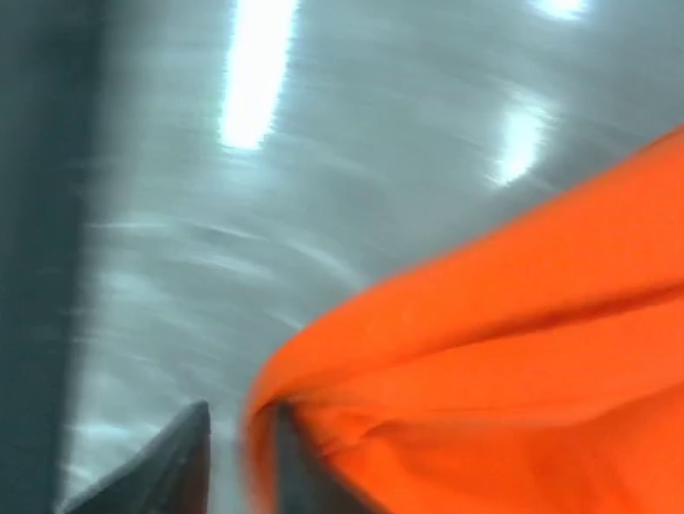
[INFO] the cloth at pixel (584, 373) offset from gripper (L/R): right 4.5 inches
[INFO] fingers to the cloth forward along the gripper's axis: 2.3 inches
